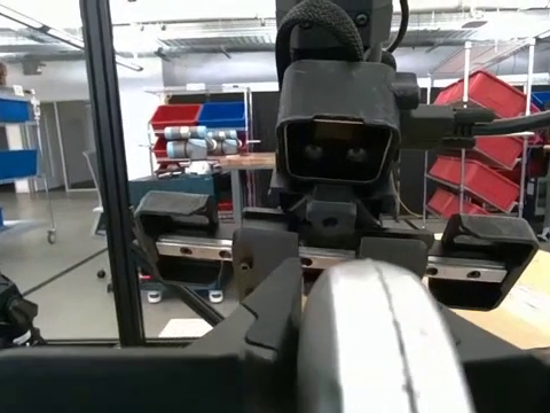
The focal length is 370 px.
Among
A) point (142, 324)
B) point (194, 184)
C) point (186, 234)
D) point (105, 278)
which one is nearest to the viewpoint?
point (186, 234)

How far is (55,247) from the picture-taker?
13.651 feet

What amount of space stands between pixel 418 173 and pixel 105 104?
13.518 feet

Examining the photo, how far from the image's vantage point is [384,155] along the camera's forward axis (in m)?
0.169

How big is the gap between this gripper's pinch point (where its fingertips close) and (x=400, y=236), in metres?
0.073

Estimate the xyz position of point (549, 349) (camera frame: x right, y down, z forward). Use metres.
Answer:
(0.160, 0.083, 0.206)

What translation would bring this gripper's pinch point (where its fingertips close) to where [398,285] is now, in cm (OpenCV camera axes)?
(0.8, -0.4, -3.9)

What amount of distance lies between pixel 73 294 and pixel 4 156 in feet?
5.309

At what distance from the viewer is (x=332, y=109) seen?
0.516 feet

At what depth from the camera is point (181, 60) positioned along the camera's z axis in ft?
16.801

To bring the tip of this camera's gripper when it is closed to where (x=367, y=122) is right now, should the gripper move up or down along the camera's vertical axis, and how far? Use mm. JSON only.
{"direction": "up", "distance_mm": 55}

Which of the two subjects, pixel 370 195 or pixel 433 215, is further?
pixel 433 215

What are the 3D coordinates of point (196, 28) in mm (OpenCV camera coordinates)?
(-1003, -2292, 4806)

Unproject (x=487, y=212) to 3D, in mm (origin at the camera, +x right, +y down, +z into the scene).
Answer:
(1702, 50, 2868)

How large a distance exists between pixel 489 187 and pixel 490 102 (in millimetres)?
639

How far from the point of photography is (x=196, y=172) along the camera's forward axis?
8.143ft

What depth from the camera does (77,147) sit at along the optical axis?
16.633ft

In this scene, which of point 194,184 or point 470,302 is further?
point 194,184

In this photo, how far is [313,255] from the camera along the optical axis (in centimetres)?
17.8

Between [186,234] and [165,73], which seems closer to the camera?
[186,234]

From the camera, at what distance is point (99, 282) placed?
308.9cm

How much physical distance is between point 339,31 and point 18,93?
4.358 m

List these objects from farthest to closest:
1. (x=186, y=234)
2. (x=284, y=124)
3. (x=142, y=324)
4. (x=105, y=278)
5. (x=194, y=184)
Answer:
(x=105, y=278), (x=194, y=184), (x=142, y=324), (x=186, y=234), (x=284, y=124)

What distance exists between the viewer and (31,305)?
729 millimetres

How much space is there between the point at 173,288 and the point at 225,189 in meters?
2.006

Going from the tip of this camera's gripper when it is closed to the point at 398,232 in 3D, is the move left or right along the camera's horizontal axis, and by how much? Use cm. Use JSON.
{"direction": "right", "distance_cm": 4.1}

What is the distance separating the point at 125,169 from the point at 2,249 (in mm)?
4464
